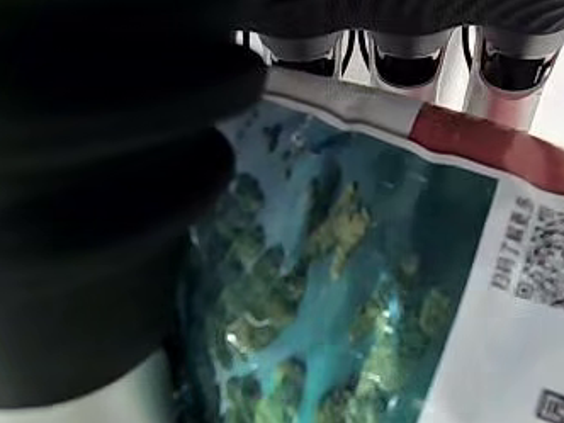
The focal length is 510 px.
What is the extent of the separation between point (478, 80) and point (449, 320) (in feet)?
0.24

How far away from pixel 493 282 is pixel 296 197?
0.105ft

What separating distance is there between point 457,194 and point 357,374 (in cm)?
3.0

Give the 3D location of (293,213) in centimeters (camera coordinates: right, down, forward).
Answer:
(0.2, 0.0, 8.0)

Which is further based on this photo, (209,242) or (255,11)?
(209,242)

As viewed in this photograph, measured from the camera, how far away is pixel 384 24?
0.08 metres

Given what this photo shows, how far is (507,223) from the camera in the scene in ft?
0.23

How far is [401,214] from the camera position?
0.07 m

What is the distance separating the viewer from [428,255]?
0.231ft

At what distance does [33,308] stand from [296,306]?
0.03 meters

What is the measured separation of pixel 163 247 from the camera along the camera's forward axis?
0.07 m

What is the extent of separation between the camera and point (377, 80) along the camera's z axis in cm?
12.3

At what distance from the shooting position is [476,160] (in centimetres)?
7.6

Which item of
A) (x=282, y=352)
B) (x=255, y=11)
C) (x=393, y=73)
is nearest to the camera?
(x=255, y=11)

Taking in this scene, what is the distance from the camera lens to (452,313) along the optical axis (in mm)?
66

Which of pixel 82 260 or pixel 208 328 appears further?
pixel 208 328

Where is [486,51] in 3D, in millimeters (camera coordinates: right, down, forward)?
(46, -36, 109)
